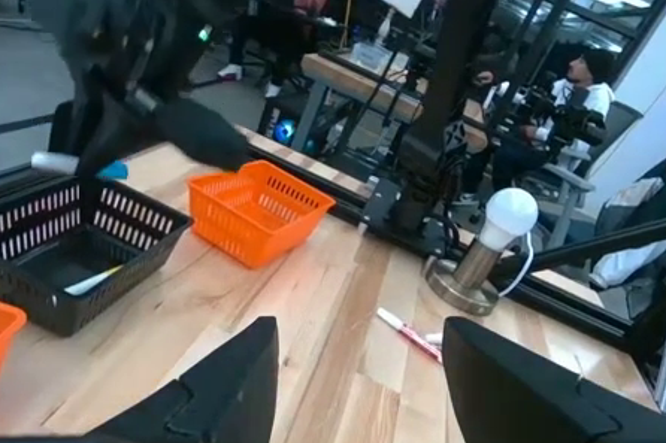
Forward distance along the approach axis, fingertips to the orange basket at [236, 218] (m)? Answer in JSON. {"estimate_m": 0.36}
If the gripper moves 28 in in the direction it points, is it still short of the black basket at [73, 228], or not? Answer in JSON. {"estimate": false}
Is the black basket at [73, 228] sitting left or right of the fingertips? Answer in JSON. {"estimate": "left"}
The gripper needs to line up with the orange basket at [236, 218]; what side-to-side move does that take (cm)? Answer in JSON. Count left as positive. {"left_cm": 9}
